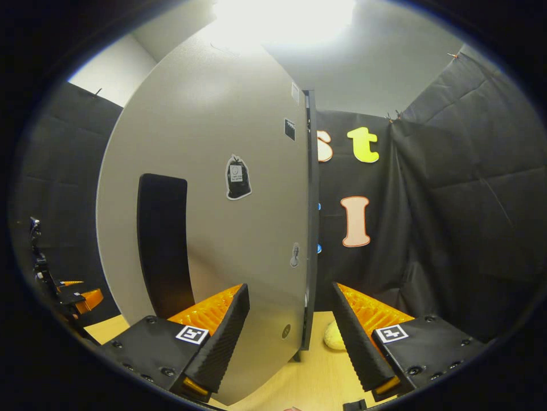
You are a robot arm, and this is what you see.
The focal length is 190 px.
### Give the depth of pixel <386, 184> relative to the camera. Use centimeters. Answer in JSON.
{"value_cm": 97.0}

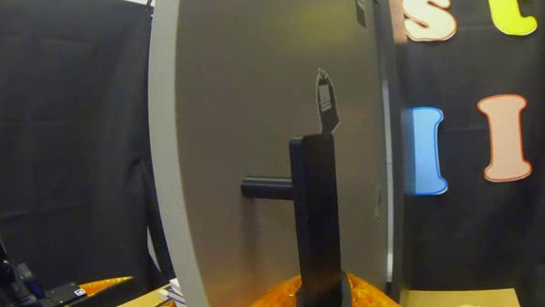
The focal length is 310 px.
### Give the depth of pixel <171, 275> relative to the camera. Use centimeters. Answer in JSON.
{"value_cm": 117.8}

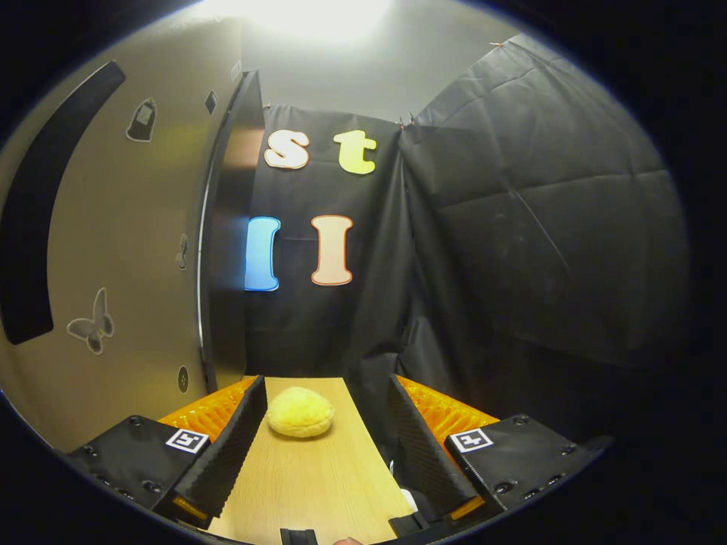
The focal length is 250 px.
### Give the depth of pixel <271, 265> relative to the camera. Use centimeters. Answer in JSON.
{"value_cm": 87.0}

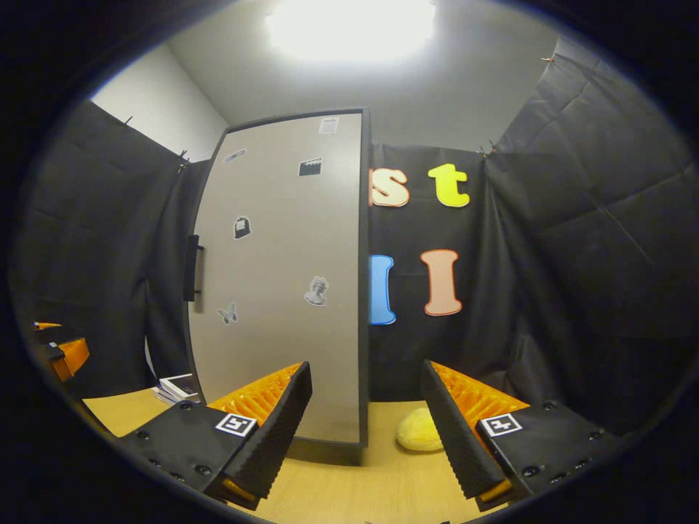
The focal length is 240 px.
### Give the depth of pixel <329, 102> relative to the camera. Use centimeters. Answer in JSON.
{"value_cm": 204.9}

